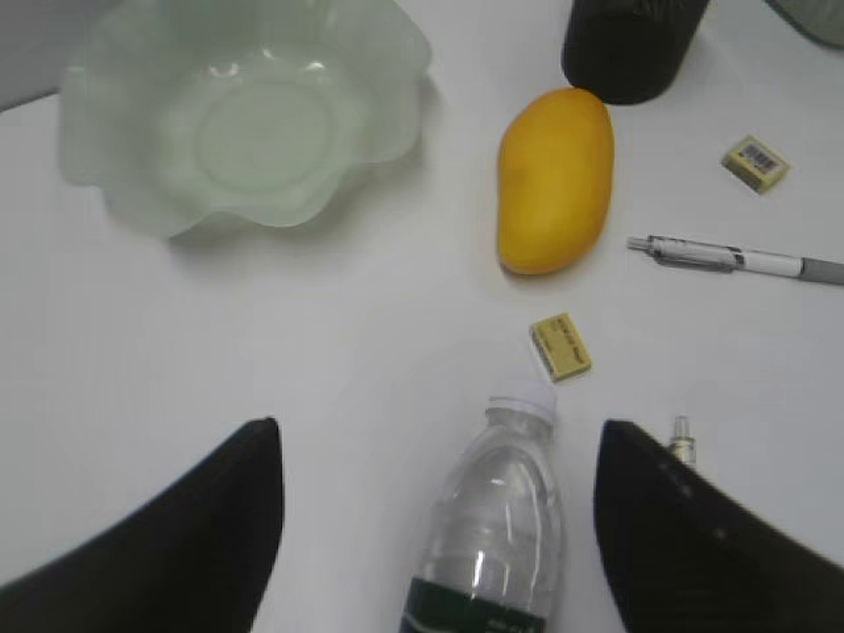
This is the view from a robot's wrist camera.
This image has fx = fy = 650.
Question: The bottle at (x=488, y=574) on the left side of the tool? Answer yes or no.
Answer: no

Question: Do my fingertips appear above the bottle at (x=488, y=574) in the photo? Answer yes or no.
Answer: Yes.

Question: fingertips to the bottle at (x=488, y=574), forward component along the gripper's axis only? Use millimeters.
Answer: Close to 102mm.

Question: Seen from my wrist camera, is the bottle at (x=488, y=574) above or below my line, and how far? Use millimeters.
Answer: Just 121mm down.

